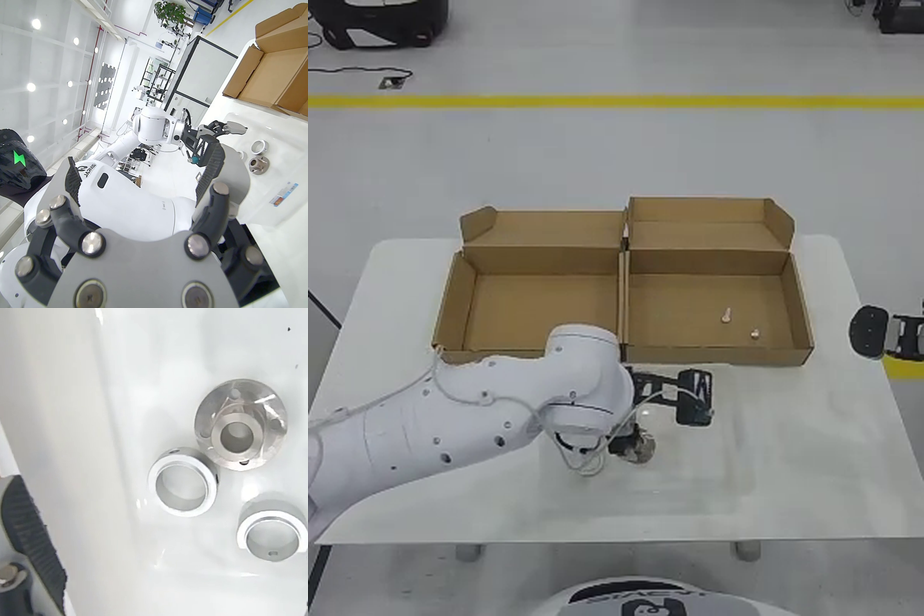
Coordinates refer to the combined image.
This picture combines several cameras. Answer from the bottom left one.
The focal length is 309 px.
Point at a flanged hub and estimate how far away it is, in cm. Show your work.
Location: (240, 432)
Opposite edges: (201, 404), (280, 444)
Size in pixels = sqrt((280 - 201)**2 + (444 - 404)**2) = 89 px
Physical size ~ 5.3 cm
Distance = focal length * physical size / size in pixels = 309 * 5.3 / 89 = 18.4 cm
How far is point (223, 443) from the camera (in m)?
0.178
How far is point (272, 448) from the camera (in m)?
0.180
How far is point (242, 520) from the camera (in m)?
0.215
